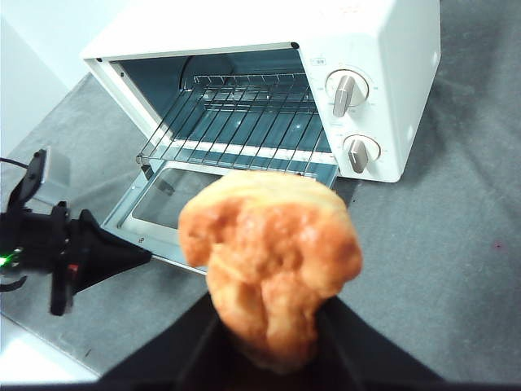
Checking: how far is the oven near (374, 73) from the bread near (270, 264)? Give it in cm. Answer in JSON. Answer: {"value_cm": 24.2}
The bread — how wide is it in reality? Give it in cm. Answer in JSON. Answer: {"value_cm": 3.8}
Depth estimate for the oven, please. Give it in cm. Answer in JSON. Answer: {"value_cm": 28.3}
